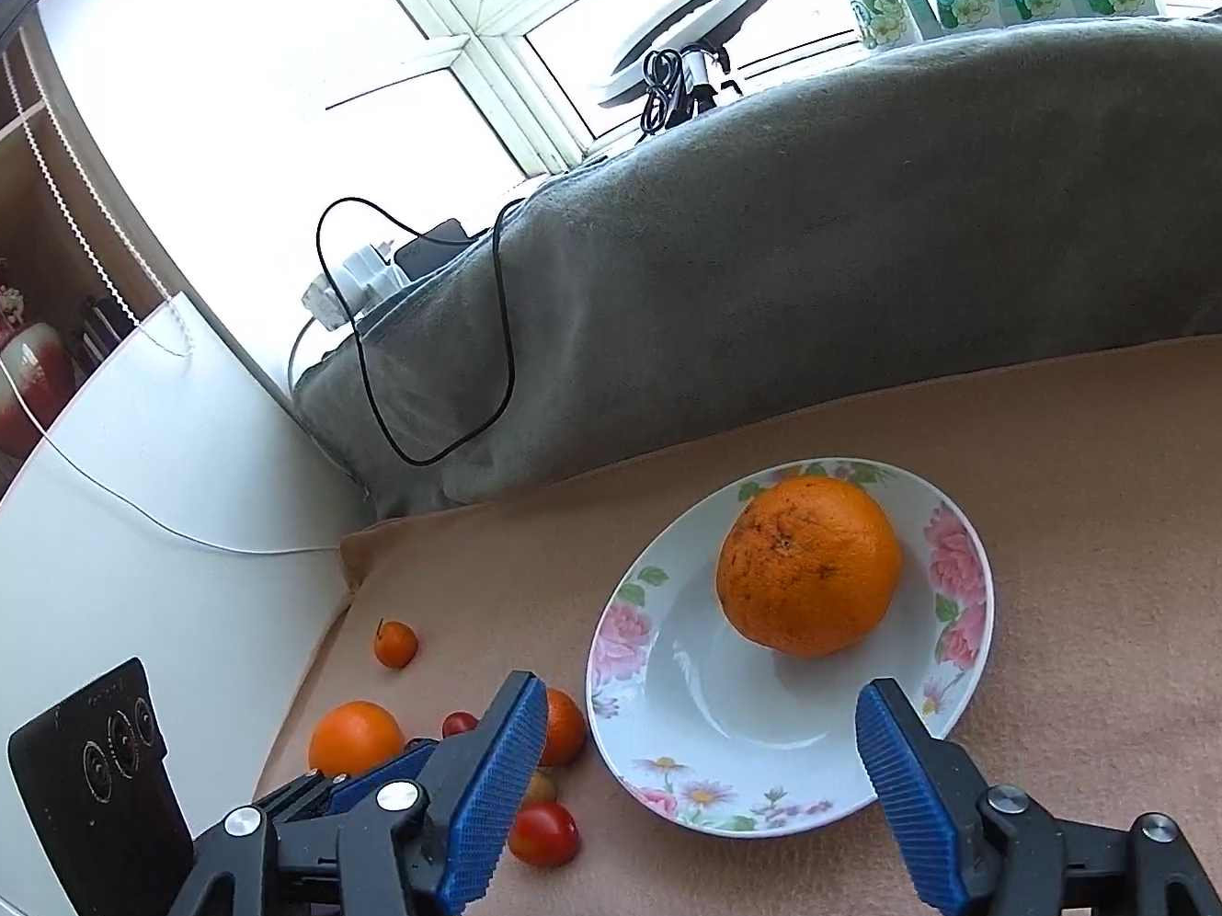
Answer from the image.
To grasp the large orange at (808,558), what opening width is needed? Report lengths in cm. Roughly is fine. Answer: ~7 centimetres
Give me the depth of the floral plate. Report lengths in cm. Roughly is fine. Answer: ~23 centimetres
